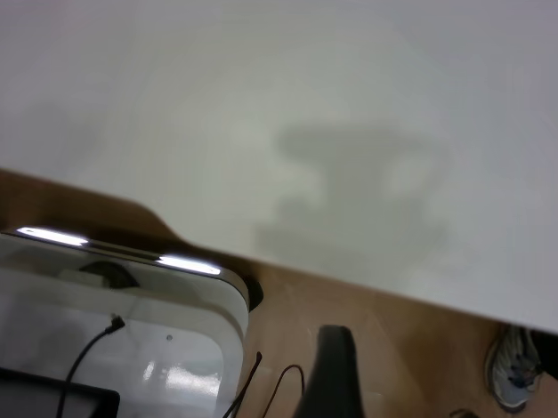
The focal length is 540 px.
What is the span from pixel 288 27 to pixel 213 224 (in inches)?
6.91

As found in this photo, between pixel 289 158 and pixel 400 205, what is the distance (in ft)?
0.339

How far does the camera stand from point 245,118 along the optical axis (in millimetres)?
455

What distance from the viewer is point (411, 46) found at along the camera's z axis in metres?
0.451

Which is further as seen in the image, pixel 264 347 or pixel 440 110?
pixel 264 347

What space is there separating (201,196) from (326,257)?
120mm

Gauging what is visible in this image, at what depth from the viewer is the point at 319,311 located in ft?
4.393

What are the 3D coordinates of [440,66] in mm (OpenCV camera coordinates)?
(133, -118, 454)

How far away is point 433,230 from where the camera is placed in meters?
0.470

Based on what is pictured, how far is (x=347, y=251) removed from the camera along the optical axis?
1.542ft

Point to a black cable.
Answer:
[84,351]

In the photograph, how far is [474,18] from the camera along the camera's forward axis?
0.450 m

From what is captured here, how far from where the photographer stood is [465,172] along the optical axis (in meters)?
0.465

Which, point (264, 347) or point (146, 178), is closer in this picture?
point (146, 178)

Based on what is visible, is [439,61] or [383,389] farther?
[383,389]

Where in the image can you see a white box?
(136, 346)

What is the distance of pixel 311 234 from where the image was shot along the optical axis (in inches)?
18.41

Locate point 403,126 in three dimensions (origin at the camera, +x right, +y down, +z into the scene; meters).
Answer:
(0.105, -0.069, 0.459)

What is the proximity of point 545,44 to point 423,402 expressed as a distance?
1.133 meters
